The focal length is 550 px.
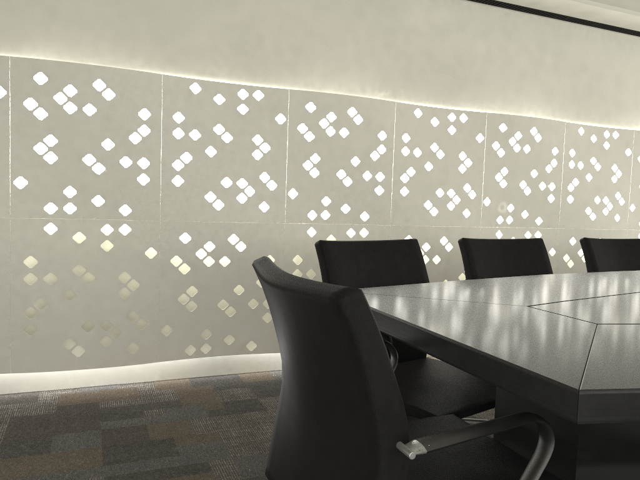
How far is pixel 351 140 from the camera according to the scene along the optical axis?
2.83 meters

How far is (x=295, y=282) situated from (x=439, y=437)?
29 cm

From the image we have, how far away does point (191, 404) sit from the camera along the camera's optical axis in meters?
2.32

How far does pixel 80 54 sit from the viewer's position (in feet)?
7.83

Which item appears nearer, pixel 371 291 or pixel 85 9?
pixel 371 291

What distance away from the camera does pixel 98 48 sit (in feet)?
7.91

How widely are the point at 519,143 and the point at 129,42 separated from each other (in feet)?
7.15

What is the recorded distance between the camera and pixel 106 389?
2.47 meters

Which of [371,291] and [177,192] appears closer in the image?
[371,291]

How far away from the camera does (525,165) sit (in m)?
3.28

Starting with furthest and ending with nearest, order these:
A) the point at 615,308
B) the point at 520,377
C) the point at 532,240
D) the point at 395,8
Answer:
the point at 395,8
the point at 532,240
the point at 615,308
the point at 520,377

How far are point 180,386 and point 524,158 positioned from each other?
7.53ft

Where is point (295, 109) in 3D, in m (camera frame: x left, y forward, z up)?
(0.12, 2.71, 0.64)

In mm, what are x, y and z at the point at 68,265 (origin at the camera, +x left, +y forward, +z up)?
(1081, 2381, -109)

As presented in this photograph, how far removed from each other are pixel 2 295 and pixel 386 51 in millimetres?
2173

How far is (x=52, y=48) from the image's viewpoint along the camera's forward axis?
7.69 feet

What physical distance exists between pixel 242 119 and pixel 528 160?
1734mm

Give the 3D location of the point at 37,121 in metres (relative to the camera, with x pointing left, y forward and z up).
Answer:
(1.16, 2.29, 0.49)

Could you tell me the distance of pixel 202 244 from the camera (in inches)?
101

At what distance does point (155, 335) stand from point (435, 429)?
5.50 feet

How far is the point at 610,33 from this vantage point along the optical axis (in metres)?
3.55

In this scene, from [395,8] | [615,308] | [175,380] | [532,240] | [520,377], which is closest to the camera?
[520,377]
